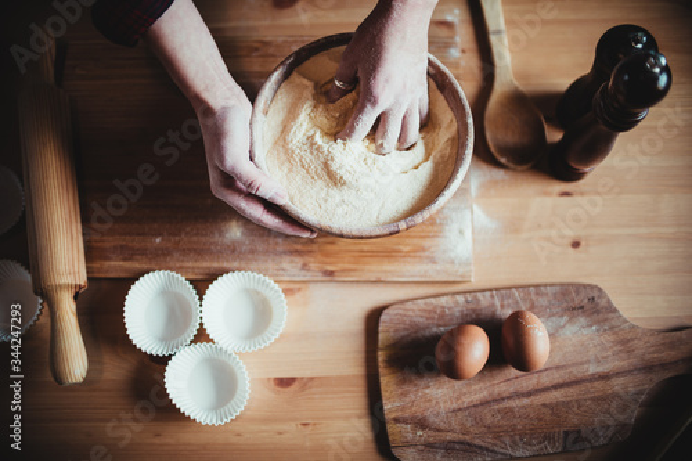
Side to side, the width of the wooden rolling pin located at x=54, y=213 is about 0.045 meters.
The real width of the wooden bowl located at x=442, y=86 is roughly 0.186 meters.
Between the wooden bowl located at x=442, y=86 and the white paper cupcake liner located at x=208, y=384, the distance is 0.339 meters.
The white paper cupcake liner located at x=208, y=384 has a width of 0.070 meters.
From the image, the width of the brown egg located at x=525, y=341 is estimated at 0.040 meters.
